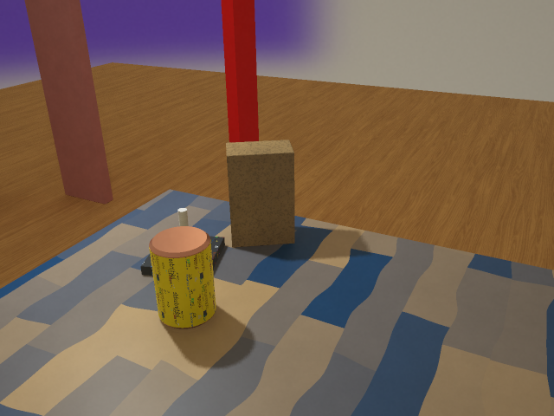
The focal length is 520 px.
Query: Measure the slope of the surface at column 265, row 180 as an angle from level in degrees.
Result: ~90°.
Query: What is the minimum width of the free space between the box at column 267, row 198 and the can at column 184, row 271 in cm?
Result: ~13.6 cm.
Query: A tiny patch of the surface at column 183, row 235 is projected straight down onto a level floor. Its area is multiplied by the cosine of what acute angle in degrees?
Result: ~0°.
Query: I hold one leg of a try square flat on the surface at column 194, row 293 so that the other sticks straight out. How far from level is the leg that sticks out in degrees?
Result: ~0°.
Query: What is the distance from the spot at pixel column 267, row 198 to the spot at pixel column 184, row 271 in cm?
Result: ~22.9 cm.
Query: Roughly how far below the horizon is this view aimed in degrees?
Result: ~26°.
